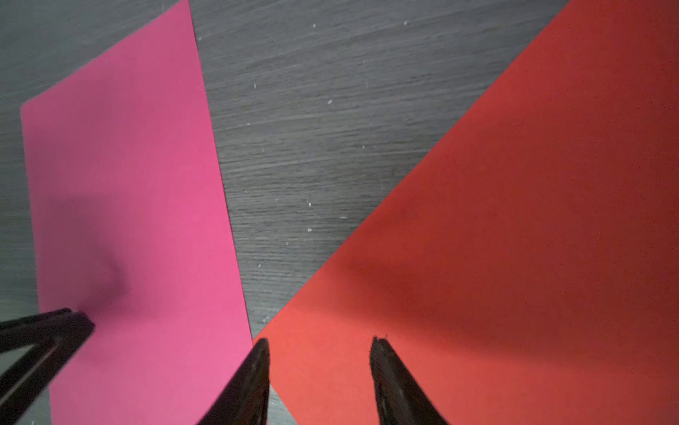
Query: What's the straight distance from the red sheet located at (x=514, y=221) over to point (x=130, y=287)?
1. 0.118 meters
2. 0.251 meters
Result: 2
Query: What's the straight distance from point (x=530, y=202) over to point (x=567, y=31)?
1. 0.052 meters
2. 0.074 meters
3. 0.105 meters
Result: 2
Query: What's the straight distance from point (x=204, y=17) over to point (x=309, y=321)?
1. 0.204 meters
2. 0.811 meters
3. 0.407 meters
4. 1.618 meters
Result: 1
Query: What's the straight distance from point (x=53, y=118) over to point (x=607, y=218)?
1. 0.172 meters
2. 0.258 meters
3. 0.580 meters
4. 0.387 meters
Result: 4
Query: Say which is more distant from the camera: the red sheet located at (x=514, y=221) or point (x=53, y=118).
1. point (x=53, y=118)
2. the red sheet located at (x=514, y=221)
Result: 1
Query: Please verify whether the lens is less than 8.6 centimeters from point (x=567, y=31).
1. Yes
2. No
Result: 2
